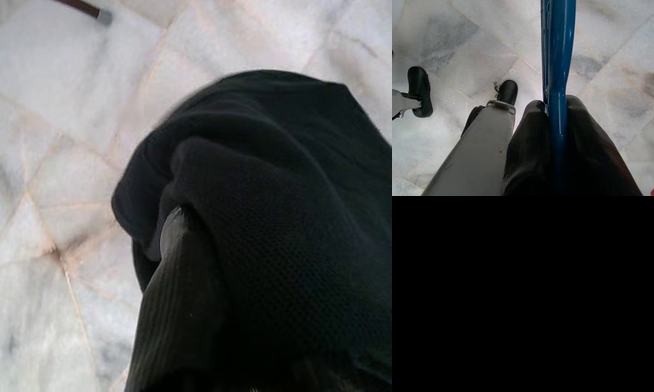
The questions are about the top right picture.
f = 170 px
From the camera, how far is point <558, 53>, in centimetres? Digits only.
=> 6.4
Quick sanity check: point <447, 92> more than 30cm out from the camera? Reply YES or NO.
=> YES.
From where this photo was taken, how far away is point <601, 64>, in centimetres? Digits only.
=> 65.2
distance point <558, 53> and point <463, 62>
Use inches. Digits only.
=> 24.0
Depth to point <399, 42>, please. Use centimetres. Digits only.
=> 58.8
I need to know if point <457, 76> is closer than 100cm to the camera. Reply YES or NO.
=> YES.
